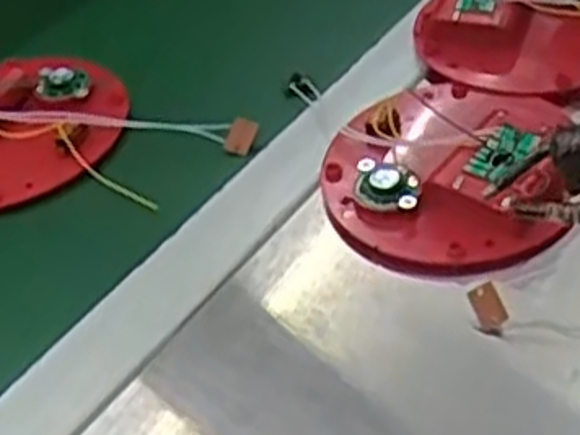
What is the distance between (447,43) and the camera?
53.1 centimetres

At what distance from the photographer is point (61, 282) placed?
1.902 feet

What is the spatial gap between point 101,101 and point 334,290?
0.177m

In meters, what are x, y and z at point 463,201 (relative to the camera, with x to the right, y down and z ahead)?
(0.074, -0.007, 0.430)

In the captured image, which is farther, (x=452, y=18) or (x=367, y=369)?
(x=452, y=18)

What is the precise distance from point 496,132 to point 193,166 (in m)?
0.165

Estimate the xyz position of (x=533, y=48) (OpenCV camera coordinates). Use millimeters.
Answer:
(131, -91, 537)

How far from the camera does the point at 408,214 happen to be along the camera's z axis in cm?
44.3

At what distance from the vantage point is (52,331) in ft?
1.932

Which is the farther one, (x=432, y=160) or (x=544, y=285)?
(x=432, y=160)

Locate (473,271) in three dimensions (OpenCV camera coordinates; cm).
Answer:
(7.6, 2.2, 42.2)

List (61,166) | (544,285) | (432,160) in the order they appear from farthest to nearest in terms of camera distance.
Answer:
(61,166) → (432,160) → (544,285)

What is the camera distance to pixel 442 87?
50.7cm

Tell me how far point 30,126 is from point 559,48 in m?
0.276

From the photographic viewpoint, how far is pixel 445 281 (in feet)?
1.396

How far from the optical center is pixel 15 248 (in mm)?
580

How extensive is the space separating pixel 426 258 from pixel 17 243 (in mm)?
253

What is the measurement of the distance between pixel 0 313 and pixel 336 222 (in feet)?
0.743

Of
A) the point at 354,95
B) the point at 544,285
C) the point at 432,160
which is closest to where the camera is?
the point at 544,285

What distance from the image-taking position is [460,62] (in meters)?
0.524

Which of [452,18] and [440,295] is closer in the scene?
[440,295]

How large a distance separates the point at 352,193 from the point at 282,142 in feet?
0.204

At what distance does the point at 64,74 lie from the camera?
1.853ft
